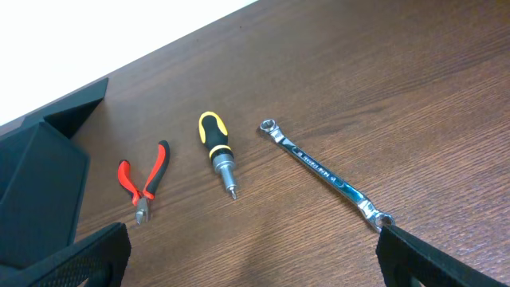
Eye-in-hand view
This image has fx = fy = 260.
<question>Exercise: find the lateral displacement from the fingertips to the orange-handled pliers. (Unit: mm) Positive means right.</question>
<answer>-124</answer>
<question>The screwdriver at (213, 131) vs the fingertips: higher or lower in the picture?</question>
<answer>higher</answer>
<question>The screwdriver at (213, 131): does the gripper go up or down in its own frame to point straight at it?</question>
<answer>down</answer>
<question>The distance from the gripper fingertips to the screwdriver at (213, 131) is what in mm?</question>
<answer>206</answer>
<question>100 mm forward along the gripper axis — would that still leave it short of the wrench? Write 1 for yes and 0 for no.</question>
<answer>0</answer>
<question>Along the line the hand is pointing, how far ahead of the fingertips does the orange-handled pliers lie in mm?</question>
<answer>163</answer>
